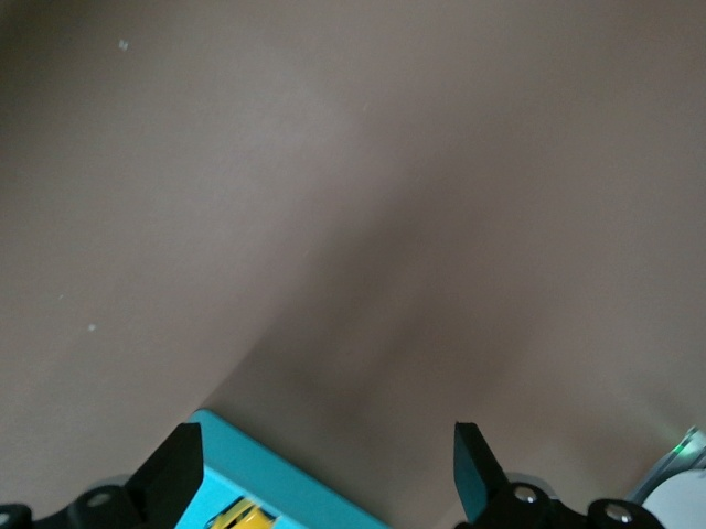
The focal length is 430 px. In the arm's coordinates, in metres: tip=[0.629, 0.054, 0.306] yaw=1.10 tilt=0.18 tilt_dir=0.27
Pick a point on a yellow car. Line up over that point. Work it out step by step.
Yellow car: pixel (244, 511)
Spot straight below the gripper: (312, 265)
Gap right in the image: about -0.092 m
Gap up in the image: about -0.278 m
Image right, in the arm's axes = (cos(yaw), sin(yaw)) = (cos(1.10), sin(1.10)) = (0.454, 0.891)
Image up, in the arm's axes = (-sin(yaw), cos(yaw)) = (-0.891, 0.454)
Move = gap right * image right + gap up * image up = -0.092 * (0.454, 0.891) + (-0.278) * (-0.891, 0.454) = (0.206, -0.208) m
Goal = tip + move = (0.629, 0.054) + (0.206, -0.208) = (0.835, -0.154) m
Length of the move = sqrt(0.206^2 + (-0.208)^2) = 0.293 m
Lined up before the move (within 0.02 m)? 0.293 >= 0.02, so no
